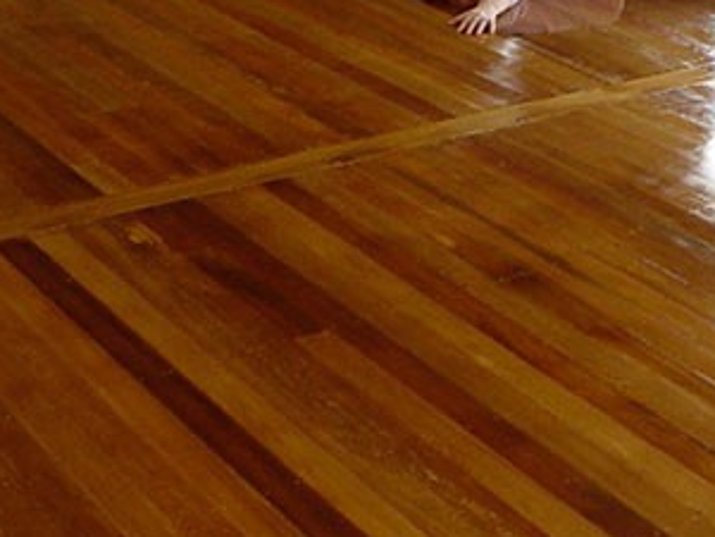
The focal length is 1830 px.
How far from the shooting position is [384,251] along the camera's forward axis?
3545 mm

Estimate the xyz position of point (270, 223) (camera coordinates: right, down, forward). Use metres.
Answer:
(-0.17, -0.09, 3.65)

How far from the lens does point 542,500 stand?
2772 mm

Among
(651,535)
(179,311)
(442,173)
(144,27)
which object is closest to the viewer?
(651,535)

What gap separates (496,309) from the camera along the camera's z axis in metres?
3.34

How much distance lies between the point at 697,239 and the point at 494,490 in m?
1.05

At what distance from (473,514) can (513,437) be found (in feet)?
0.78

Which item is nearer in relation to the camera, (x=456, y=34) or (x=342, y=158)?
(x=342, y=158)

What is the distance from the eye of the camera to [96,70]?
4426mm

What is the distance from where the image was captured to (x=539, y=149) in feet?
13.3

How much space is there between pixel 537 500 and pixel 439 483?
0.15 m

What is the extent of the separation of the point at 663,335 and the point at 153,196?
111 centimetres

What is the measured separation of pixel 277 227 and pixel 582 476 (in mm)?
1021

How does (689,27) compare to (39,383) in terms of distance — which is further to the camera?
(689,27)

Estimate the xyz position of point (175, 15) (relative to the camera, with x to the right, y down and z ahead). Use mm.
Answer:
(-485, -672, 4832)

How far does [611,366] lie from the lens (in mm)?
3163

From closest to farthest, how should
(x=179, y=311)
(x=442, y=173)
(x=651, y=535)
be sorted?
(x=651, y=535), (x=179, y=311), (x=442, y=173)

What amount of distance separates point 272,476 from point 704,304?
99 centimetres

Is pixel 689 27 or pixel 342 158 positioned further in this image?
pixel 689 27

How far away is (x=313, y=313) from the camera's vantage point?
3.30 m

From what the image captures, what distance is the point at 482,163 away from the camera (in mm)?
3966

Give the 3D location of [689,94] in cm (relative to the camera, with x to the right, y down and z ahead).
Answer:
(80, -42, 441)

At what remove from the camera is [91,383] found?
3.05 m
